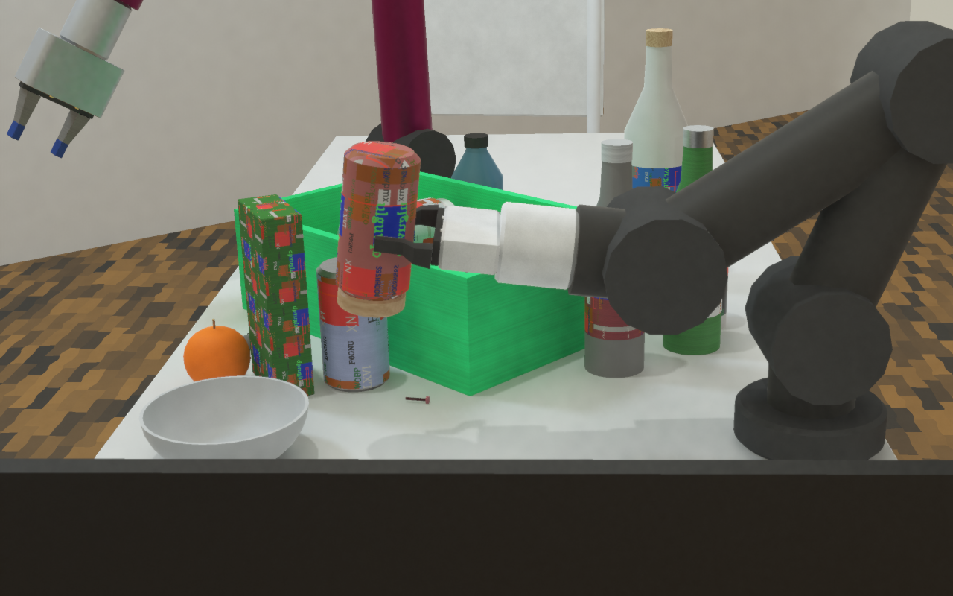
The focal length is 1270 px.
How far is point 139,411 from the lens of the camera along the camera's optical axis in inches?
47.58

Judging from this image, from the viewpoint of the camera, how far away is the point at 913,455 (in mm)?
2412

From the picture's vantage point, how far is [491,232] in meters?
1.038

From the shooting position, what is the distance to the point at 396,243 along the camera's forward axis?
101.5 centimetres

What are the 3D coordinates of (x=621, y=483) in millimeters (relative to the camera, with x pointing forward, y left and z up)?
(793, -91, -116)

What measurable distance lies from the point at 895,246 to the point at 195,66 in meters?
3.193

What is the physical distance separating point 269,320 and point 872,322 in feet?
1.779

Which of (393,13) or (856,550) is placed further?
(393,13)

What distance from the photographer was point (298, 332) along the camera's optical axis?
1210 mm

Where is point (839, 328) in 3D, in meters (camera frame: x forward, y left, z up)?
(1.030, -0.295, -0.025)

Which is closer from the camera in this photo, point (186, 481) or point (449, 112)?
point (186, 481)

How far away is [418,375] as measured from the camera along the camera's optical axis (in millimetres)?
1273

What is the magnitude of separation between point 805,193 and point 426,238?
0.560 m

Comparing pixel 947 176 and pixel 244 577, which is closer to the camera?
pixel 244 577

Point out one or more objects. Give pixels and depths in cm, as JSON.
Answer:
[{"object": "box", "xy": [276, 290], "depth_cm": 118.9}, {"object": "can", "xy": [349, 340], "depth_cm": 121.8}]

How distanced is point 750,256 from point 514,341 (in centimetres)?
49.5

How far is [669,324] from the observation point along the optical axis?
3.356 ft

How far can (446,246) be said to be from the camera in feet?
3.317
